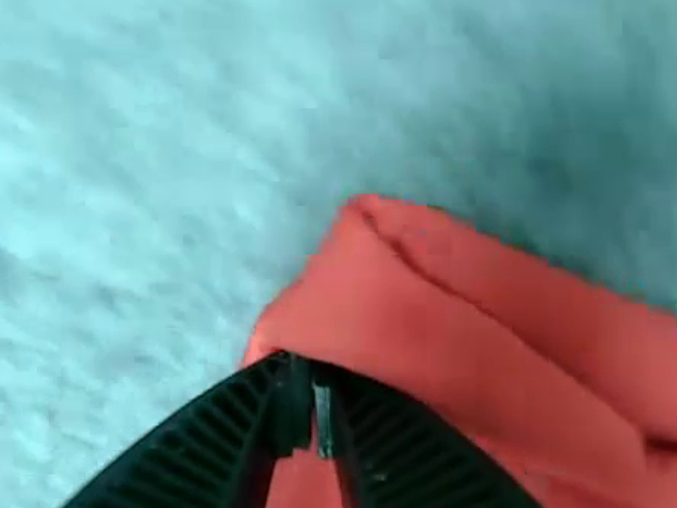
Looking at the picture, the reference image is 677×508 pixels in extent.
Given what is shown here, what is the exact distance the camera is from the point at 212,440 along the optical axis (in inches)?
3.98

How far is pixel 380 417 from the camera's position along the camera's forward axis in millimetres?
105

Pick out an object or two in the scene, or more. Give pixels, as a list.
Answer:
- red shirt (520,348)

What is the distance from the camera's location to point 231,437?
10.2 centimetres

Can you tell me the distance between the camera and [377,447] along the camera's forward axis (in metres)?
0.098

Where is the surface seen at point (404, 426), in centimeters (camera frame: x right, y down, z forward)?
(1.0, 2.6, 10.3)

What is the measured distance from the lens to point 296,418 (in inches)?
4.64

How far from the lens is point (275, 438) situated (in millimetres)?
116

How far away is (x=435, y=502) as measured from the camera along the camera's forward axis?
89 millimetres

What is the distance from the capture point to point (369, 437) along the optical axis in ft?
0.330
